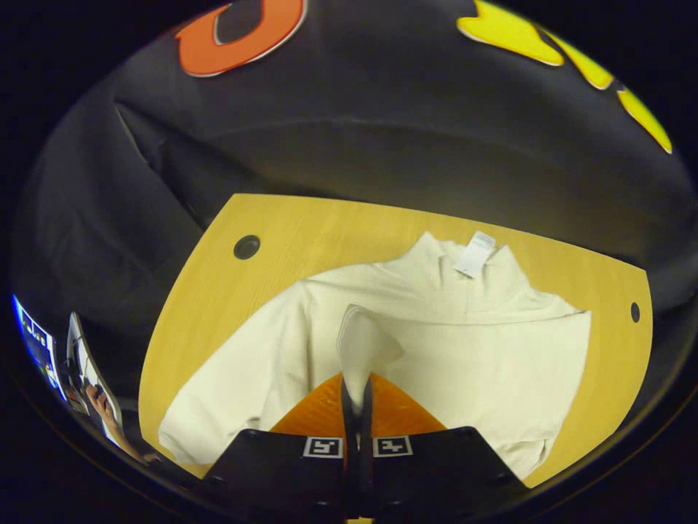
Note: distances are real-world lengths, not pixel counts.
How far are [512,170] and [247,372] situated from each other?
49.7cm

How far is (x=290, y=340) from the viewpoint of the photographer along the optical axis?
0.911ft

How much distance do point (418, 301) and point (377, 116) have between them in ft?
0.936

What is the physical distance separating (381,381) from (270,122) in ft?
1.303

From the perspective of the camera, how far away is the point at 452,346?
253 millimetres

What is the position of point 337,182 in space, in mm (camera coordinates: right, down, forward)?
(-20, -158, 385)

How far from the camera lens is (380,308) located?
295 millimetres

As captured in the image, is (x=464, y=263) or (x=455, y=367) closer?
(x=455, y=367)

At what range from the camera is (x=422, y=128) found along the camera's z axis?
0.244 metres

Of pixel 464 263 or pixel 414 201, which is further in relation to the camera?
pixel 414 201

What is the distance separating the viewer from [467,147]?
0.245m

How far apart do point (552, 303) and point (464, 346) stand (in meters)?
0.180

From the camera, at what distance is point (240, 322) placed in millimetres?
326

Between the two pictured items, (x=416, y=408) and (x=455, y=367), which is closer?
(x=416, y=408)

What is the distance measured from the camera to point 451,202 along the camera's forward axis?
13.92 inches

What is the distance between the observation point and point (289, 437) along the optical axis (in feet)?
0.203

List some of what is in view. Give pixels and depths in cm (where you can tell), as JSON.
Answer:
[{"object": "white tag", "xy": [475, 255], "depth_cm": 31.9}, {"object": "wooden tabletop", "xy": [217, 292], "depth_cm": 36.3}, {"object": "cuff", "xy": [359, 350]}]

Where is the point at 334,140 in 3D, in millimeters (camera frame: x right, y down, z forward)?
(-22, -204, 301)
